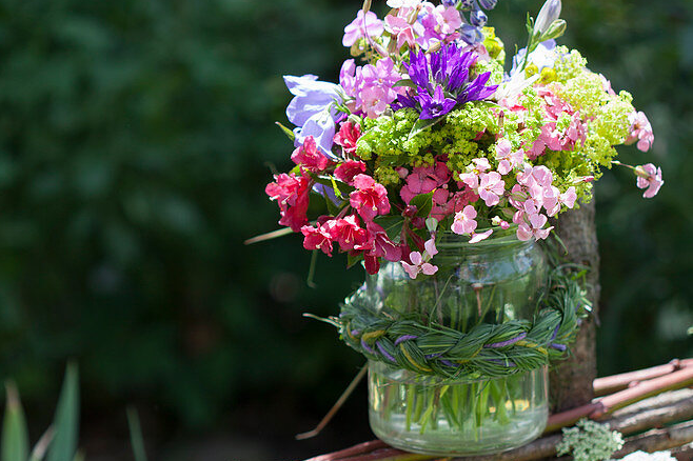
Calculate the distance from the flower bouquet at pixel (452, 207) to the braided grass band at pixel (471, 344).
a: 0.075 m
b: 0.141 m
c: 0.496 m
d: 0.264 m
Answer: a
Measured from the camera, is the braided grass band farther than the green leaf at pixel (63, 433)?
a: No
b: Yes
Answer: a
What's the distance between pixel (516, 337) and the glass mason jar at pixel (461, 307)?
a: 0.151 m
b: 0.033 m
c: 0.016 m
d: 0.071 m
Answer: b
